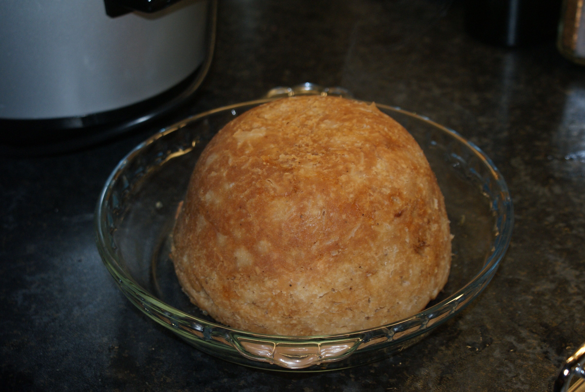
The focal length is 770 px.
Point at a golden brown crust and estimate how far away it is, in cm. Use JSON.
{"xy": [313, 220], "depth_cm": 41.8}
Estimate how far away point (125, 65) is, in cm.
53.9
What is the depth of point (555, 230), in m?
0.526
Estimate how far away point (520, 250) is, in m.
0.511
